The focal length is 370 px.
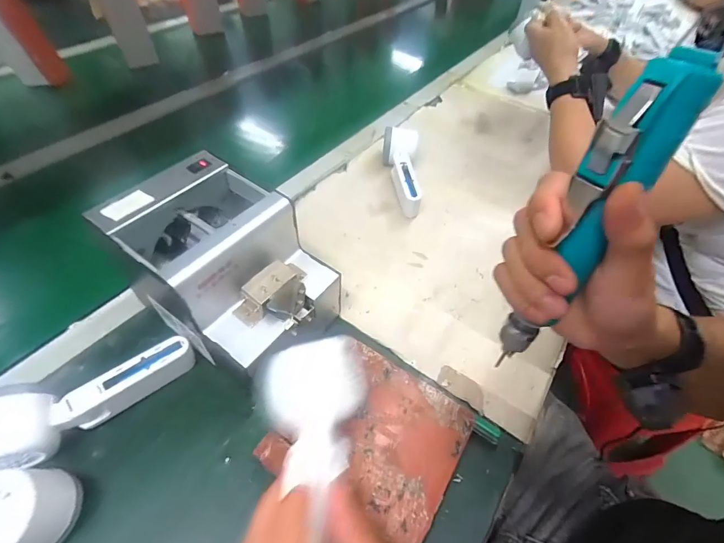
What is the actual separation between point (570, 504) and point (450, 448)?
0.751 feet

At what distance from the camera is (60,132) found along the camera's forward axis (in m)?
0.79

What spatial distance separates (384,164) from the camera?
608 millimetres

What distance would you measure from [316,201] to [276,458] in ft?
1.09

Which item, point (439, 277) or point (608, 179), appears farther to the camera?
point (439, 277)

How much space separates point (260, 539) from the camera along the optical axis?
0.687 ft

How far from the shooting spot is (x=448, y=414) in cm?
33.1

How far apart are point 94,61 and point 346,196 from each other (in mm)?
980

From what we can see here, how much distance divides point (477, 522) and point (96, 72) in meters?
1.35

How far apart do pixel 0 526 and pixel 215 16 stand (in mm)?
965

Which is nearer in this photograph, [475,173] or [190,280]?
[190,280]

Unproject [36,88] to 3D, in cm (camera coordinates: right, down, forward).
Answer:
(-61.2, -34.8, 72.3)

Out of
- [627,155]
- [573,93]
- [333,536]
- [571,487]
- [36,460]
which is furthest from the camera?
[573,93]

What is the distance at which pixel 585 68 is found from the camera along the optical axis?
2.018ft

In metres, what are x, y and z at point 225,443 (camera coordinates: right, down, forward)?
(-0.121, 0.154, 0.352)

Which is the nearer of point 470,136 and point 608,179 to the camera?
point 608,179

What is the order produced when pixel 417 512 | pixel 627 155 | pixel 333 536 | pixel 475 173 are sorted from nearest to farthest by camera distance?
pixel 627 155, pixel 333 536, pixel 417 512, pixel 475 173

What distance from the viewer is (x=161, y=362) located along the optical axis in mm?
357

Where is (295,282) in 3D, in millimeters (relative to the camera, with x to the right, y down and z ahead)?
(-59, 10, 344)

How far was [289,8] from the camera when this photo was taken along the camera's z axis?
4.035 feet

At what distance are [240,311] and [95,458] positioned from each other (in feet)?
0.57

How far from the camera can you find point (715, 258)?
0.47 m

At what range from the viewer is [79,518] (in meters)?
0.31
